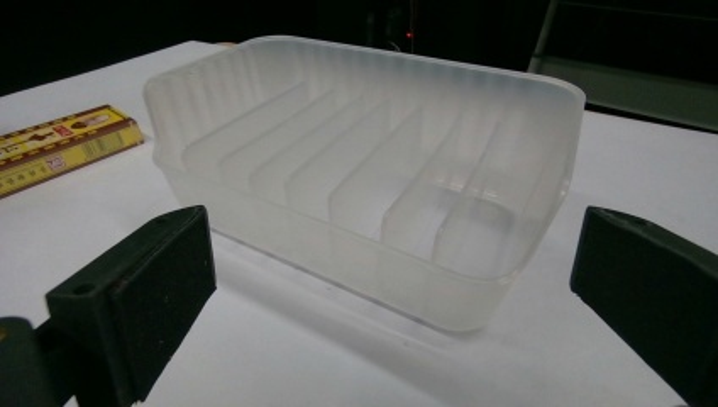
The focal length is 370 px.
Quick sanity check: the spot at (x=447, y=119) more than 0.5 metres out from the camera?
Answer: no
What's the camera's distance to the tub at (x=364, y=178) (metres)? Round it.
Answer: approx. 0.21 metres
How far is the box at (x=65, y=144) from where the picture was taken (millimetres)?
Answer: approx. 297 millimetres
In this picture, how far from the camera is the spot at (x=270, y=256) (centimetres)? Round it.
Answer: approx. 23 centimetres
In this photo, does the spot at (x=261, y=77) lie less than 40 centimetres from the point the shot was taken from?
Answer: yes
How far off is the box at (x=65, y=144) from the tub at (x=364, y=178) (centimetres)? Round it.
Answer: approx. 26 centimetres
